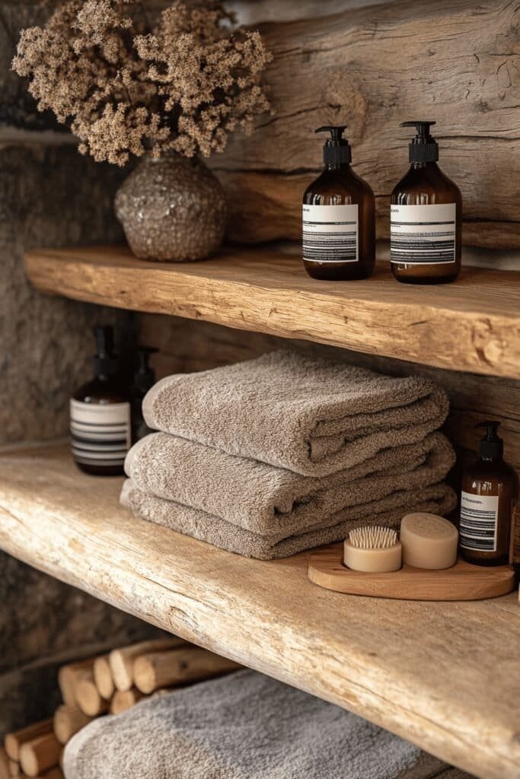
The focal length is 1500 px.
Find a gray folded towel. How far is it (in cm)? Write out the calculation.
Position in the image: (280, 540)
Endpoints: (123, 505), (455, 505)
Span in the image = 455 − 123 = 332 px
Actual span ≈ 39.0 cm
Depth = focal length × actual span ÷ span in the image = 1500 × 39.0 ÷ 332 = 176.2 cm
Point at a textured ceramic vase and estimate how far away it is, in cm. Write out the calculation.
Position in the image: (171, 209)
Endpoints: (130, 173), (217, 249)
Span in the image = √((217 − 130)² + (249 − 173)²) = 116 px
Actual span ≈ 14.8 cm
Depth = focal length × actual span ÷ span in the image = 1500 × 14.8 ÷ 116 = 191.4 cm
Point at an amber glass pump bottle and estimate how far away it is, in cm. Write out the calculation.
Position in the image: (425, 217)
Endpoints: (422, 121), (427, 283)
Span in the image = √((427 − 422)² + (283 − 121)²) = 162 px
Actual span ≈ 17.9 cm
Depth = focal length × actual span ÷ span in the image = 1500 × 17.9 ÷ 162 = 165.7 cm
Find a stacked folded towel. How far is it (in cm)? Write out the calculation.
Position in the image: (289, 453)
Endpoints: (126, 465), (448, 444)
Span in the image = √((448 − 126)² + (465 − 444)²) = 323 px
Actual span ≈ 37.6 cm
Depth = focal length × actual span ÷ span in the image = 1500 × 37.6 ÷ 323 = 174.6 cm
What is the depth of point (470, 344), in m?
1.501
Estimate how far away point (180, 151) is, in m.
1.917
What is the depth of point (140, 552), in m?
1.753
